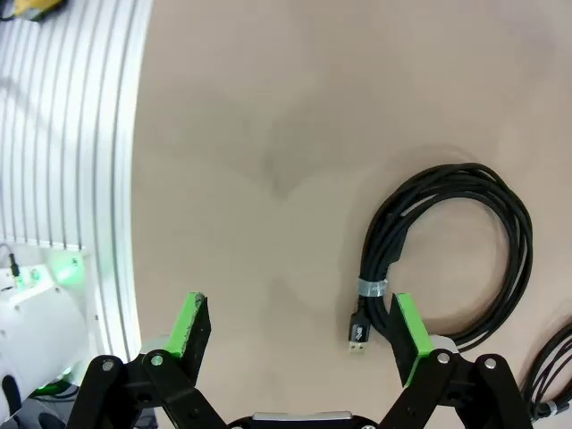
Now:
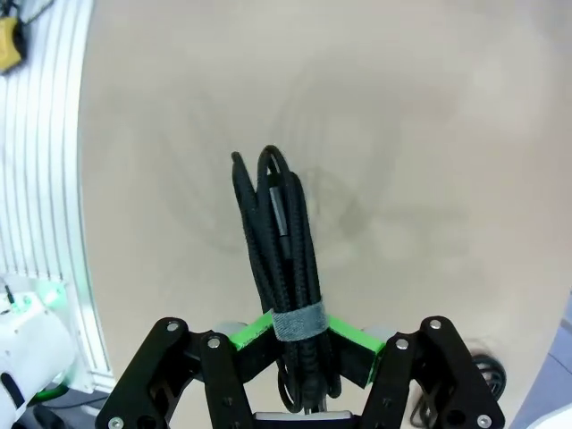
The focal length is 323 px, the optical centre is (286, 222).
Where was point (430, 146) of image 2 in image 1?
[538, 72]
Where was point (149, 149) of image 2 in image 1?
[238, 40]
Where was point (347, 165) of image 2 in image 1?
[469, 77]
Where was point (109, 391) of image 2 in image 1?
hidden
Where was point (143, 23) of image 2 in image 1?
out of view
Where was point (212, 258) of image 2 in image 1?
[313, 179]
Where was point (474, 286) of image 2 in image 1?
out of view
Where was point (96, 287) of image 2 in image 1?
[137, 227]
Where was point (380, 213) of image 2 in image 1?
[504, 135]
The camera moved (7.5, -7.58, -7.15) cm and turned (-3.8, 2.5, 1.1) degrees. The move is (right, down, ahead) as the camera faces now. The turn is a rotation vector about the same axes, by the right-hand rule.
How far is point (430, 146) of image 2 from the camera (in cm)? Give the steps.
Match in image 1: (538, 72)
Lens distortion: too large to triangulate
Estimated depth ≈ 26.5 cm
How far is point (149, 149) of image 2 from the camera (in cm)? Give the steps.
Match in image 1: (238, 40)
Lens distortion: too large to triangulate
Estimated depth ≈ 26.1 cm
